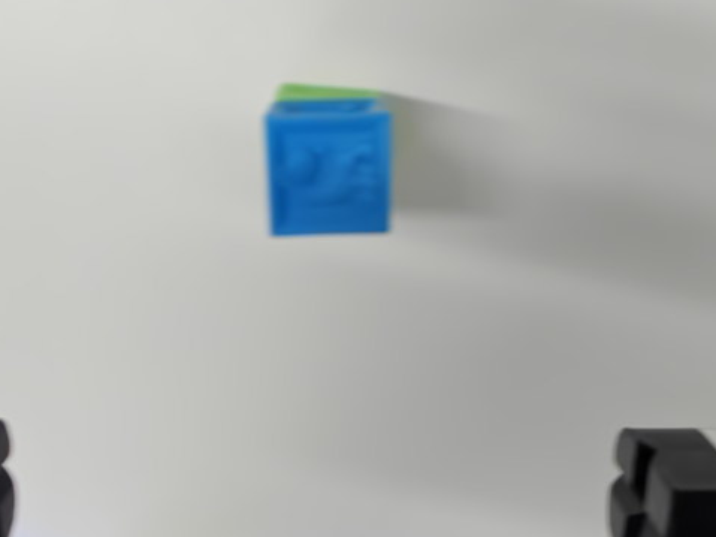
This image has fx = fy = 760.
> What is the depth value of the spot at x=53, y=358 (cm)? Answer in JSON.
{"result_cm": 45.2}
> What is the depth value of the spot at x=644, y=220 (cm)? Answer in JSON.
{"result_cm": 43.4}
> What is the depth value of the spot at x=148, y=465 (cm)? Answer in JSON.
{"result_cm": 47.6}
